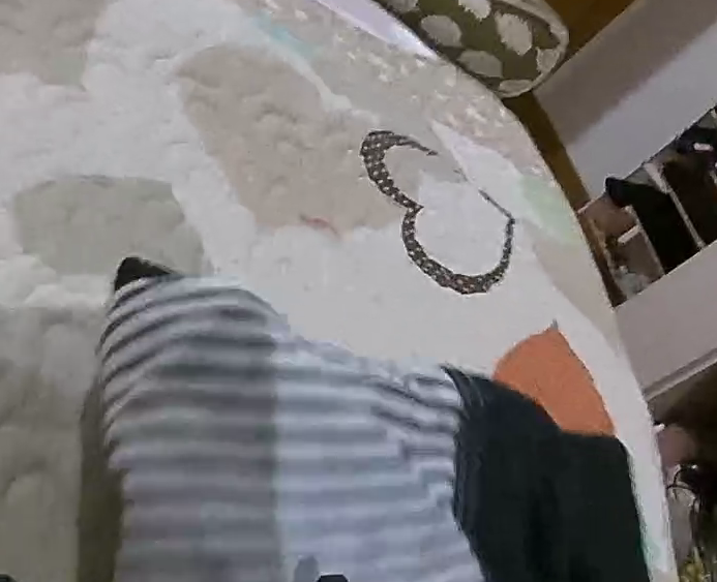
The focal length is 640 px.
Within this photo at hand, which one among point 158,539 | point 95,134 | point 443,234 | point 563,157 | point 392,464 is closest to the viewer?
point 158,539

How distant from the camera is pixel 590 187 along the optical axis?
8.681 ft

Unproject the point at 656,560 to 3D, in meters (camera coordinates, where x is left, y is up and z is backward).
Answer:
(-0.194, -0.147, -0.337)

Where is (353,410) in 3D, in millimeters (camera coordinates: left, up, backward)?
(1, -28, -147)

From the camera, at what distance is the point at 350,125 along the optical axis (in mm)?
340

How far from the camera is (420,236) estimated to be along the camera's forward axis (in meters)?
0.323

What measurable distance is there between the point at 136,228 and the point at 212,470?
0.108 m

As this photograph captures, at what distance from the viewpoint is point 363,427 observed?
0.147 metres

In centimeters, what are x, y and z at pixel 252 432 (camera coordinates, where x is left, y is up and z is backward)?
(2.2, -3.0, -12.9)

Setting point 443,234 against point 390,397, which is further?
point 443,234

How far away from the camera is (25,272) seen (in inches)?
6.44

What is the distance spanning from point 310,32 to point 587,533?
0.333 m

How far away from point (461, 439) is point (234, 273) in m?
0.098

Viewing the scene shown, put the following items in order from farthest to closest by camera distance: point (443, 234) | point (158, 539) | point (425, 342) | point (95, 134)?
1. point (443, 234)
2. point (425, 342)
3. point (95, 134)
4. point (158, 539)

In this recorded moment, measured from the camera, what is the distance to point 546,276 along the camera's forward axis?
400 millimetres

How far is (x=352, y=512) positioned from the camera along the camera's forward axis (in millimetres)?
136

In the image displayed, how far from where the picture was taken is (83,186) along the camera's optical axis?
0.197m

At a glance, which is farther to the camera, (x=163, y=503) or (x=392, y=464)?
(x=392, y=464)

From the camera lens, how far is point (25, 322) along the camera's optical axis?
15.5 centimetres

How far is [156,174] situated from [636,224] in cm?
220.3

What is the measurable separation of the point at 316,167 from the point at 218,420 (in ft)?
0.620

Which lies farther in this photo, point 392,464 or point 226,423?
point 392,464

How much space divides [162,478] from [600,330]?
1.219 feet
